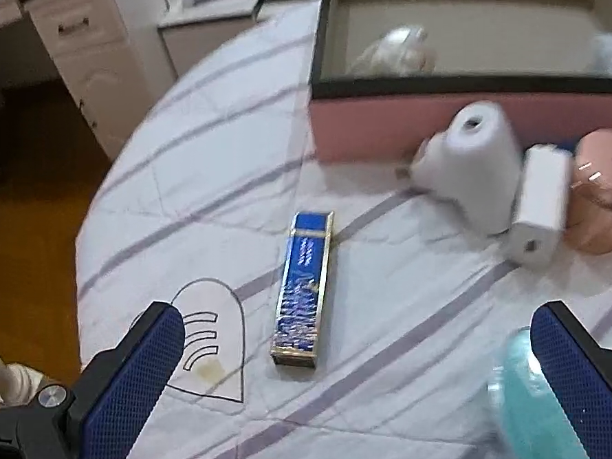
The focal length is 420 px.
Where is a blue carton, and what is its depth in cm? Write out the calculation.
Position in the image: (304, 292)
Endpoints: (280, 285), (325, 291)
Span in the image = √((325 − 280)² + (291 − 285)²) = 45 px
Physical span ≈ 2.1 cm
Depth = focal length × physical span / span in the image = 420 × 2.1 / 45 = 19.6 cm
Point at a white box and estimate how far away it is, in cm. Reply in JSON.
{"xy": [536, 209], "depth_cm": 18.2}
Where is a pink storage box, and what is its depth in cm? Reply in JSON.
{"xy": [509, 126], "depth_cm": 21.4}
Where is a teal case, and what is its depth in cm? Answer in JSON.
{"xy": [536, 426], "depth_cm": 12.3}
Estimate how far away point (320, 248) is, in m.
0.20
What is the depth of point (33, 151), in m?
1.44
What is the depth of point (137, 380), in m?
0.08
